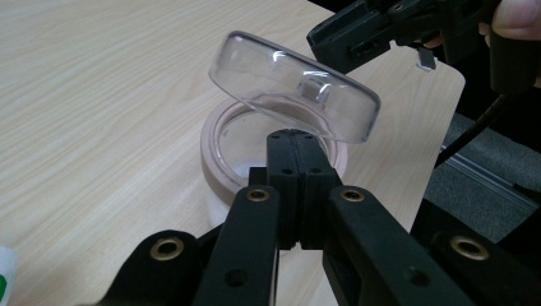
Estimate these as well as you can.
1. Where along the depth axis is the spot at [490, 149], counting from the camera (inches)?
46.7 in or so.
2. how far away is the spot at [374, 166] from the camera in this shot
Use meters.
Roughly 0.268 m from the viewpoint.
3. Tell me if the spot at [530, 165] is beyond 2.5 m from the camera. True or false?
false
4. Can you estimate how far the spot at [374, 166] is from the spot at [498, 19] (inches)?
Best guess: 6.1 in.
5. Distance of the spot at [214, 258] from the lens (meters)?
Close to 0.054 m.
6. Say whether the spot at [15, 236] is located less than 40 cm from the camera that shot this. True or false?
true
